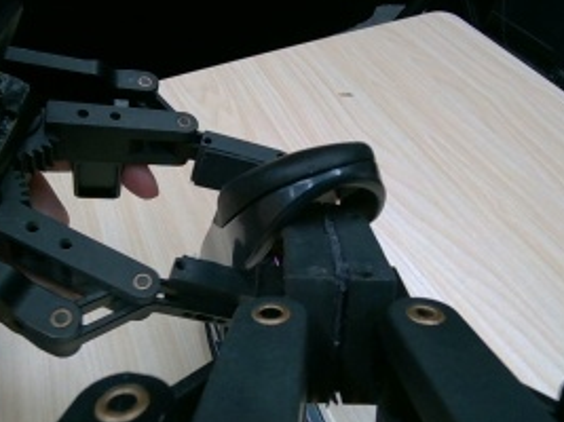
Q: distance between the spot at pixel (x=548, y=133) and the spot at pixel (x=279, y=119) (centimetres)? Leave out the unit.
26.6
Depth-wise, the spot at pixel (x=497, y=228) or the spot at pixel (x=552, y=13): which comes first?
spot at pixel (x=497, y=228)
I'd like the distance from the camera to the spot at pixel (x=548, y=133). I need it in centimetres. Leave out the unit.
45.3
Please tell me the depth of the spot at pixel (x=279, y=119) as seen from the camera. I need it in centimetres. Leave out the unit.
46.5
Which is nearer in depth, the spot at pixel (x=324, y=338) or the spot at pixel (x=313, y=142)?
spot at pixel (x=324, y=338)
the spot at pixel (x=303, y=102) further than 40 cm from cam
yes
